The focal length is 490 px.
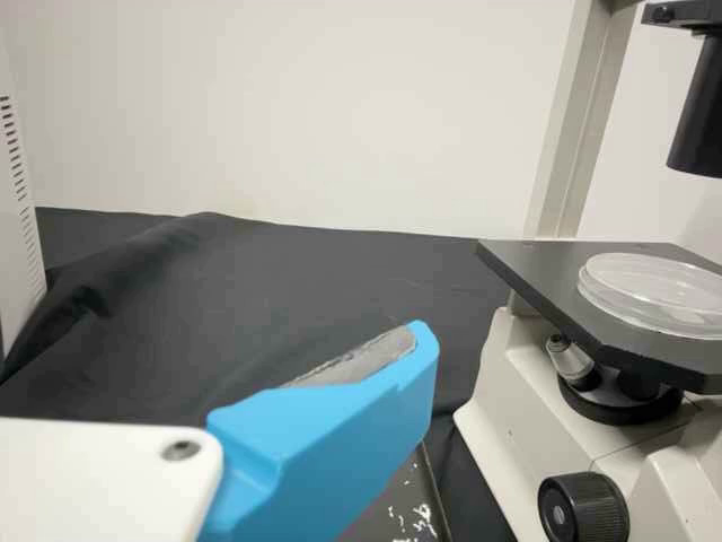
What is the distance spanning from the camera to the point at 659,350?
0.805 ft

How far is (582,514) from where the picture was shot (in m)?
0.271

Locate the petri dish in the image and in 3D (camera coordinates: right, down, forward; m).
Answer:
[654, 288], at (0.170, 0.011, 0.288)

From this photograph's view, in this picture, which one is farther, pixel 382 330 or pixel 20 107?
pixel 20 107

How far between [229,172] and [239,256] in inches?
8.74

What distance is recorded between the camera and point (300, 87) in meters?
0.886

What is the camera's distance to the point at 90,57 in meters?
0.879

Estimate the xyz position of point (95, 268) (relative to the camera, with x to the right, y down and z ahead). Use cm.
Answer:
(-32.7, -0.2, 60.8)

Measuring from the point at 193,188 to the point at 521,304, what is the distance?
75.0 centimetres

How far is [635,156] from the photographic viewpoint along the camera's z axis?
0.890 meters

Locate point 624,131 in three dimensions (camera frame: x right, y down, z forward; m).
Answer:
(0.463, -0.244, 0.875)

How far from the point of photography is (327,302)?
677mm

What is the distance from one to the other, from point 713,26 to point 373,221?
0.745m

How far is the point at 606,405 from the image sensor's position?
315 mm

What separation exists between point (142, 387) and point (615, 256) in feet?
1.397

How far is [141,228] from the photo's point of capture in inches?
35.97

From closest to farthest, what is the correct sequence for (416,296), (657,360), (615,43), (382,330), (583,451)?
(657,360)
(583,451)
(615,43)
(382,330)
(416,296)

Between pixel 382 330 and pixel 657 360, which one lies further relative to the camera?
pixel 382 330
